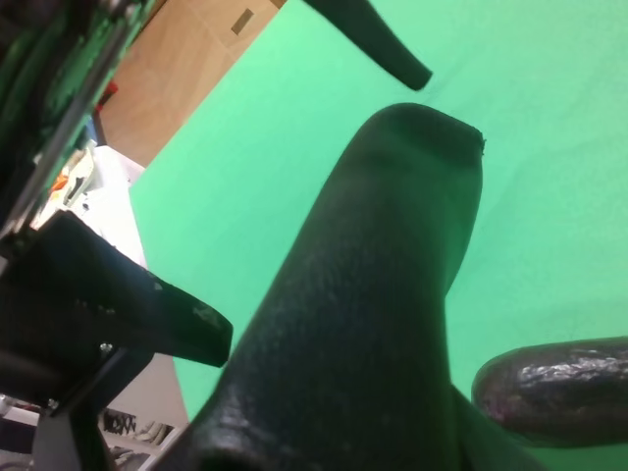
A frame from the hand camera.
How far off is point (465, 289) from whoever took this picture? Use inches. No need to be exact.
Somewhere near 13 in.

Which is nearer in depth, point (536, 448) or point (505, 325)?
It looks like point (536, 448) is nearer.

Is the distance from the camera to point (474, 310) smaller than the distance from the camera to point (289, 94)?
yes

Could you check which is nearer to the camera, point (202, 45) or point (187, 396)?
Point (187, 396) sits closer.

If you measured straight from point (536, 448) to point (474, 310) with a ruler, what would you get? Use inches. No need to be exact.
The distance is about 3 in.

